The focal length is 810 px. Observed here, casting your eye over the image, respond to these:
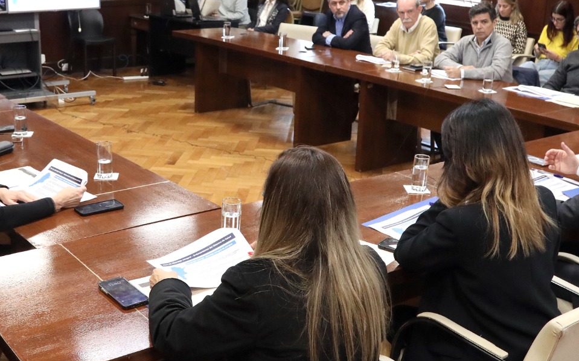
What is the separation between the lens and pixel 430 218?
2403 millimetres

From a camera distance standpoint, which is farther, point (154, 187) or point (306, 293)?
point (154, 187)

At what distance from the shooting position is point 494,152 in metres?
2.30

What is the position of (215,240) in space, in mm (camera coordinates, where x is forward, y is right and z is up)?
(2523, -234, -189)

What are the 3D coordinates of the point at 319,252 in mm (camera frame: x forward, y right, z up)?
(1717, 63, -154)

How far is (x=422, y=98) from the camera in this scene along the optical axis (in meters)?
5.58

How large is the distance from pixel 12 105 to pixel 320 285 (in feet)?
9.98

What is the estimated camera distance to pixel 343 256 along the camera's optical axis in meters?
1.73

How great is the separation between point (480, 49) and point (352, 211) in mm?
4383

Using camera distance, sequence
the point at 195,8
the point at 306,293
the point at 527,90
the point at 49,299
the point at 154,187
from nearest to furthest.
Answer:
1. the point at 306,293
2. the point at 49,299
3. the point at 154,187
4. the point at 527,90
5. the point at 195,8

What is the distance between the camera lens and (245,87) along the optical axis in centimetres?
776

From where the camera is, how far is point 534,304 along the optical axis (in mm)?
2334

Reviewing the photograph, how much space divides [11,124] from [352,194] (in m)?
2.67

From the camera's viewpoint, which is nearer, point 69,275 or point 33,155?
point 69,275

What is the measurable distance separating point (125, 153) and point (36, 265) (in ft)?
12.4

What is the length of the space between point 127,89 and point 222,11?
1.37m

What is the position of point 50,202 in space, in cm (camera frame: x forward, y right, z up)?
(278, -84, -8)

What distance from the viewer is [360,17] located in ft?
22.0

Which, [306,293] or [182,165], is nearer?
[306,293]

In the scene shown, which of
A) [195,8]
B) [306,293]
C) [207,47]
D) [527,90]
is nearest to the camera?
[306,293]

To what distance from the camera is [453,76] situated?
549 cm

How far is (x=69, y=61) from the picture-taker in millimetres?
9061

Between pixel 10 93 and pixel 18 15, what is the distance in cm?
74
